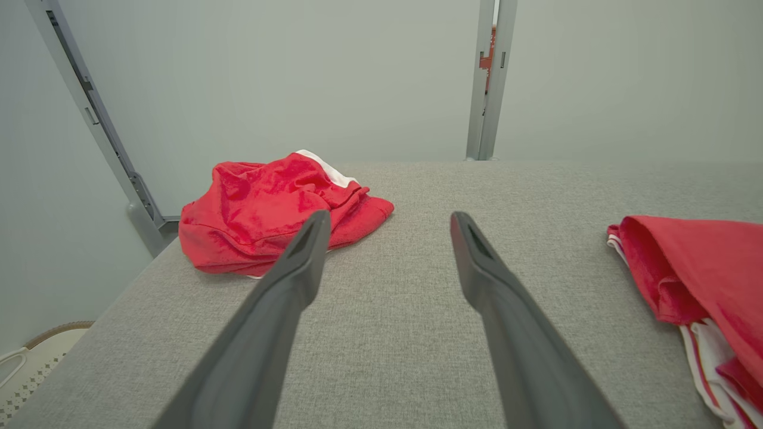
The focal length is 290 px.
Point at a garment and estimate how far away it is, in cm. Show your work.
Position in the image: (242, 222)
Edges: (179, 228), (379, 198)
Apparent size = sqrt((379 - 179)^2 + (228 - 198)^2) = 202 px
Real size: about 19.9 cm
Depth = focal length * real size / apparent size = 290 * 19.9 / 202 = 28.6 cm
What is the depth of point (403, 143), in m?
0.776
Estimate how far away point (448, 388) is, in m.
0.182
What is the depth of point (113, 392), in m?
0.191
